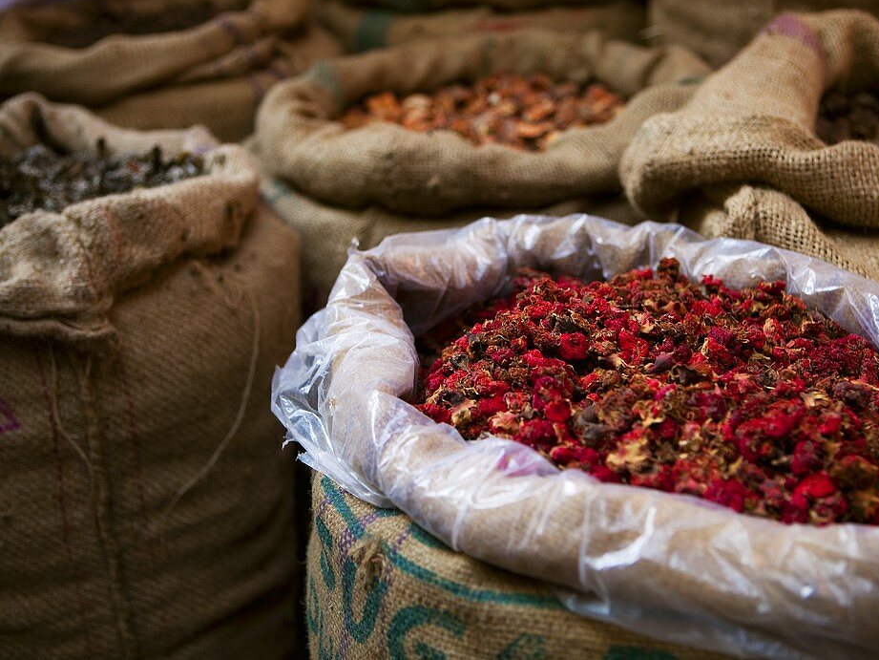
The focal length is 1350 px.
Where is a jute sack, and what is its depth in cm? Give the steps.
Position in the image: (449, 154)
Endpoints: (262, 147), (694, 87)
Span in the image = sqrt((694 - 262)**2 + (147 - 87)**2) = 436 px
Real span ~ 48.0 cm
Distance from the camera = focal length * real span / span in the image = 1350 * 48.0 / 436 = 148.6 cm
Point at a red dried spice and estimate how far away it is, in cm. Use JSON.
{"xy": [699, 397], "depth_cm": 97.4}
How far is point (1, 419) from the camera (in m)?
1.155
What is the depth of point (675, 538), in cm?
85.1
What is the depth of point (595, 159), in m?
1.434
